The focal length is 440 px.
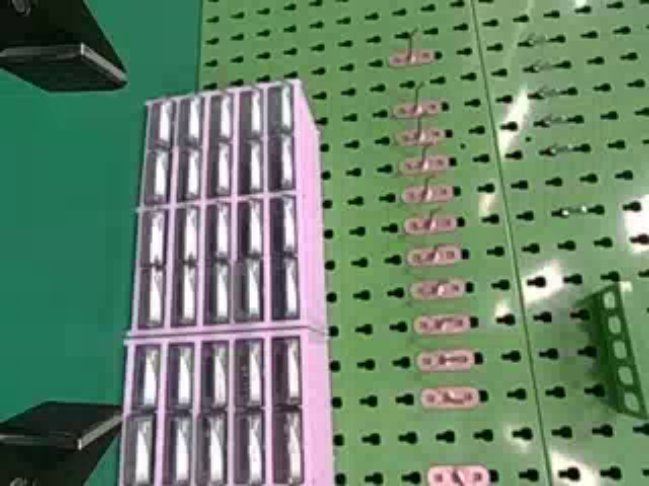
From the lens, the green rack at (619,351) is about 0.54 m away.
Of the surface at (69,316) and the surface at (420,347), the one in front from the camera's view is the surface at (69,316).
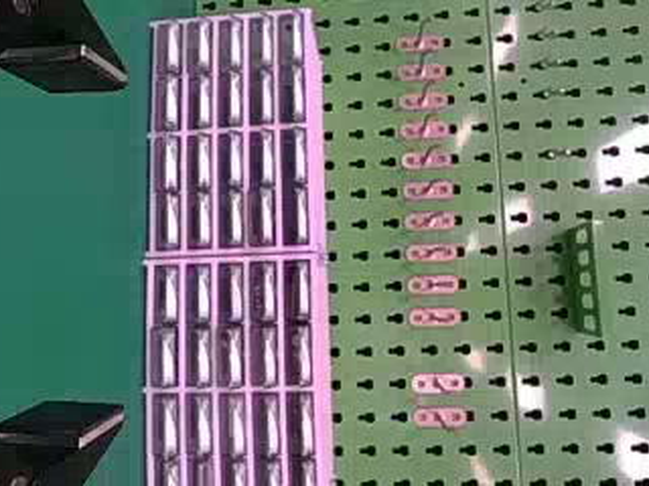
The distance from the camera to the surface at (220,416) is 0.53 m.
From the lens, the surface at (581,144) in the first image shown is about 0.65 m away.
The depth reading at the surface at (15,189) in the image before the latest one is 0.39 m.
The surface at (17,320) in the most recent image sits 0.36 m from the camera.
